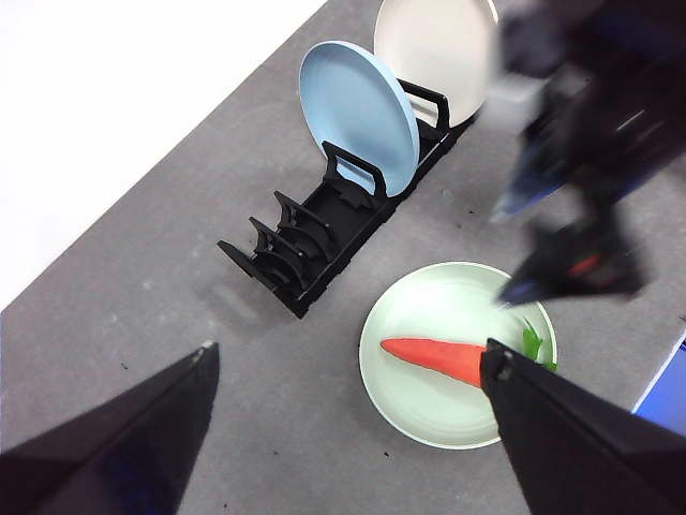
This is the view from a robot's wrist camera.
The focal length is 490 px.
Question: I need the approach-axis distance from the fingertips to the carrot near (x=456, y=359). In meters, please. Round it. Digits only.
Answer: 0.32

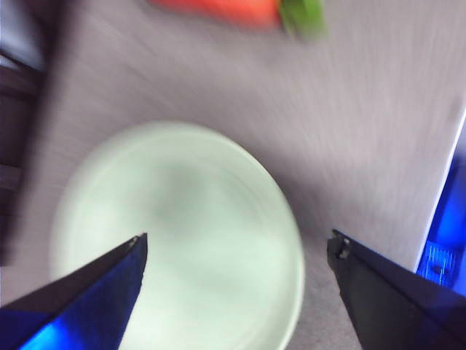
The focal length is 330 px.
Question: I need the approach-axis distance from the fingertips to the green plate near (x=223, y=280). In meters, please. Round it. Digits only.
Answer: 0.11

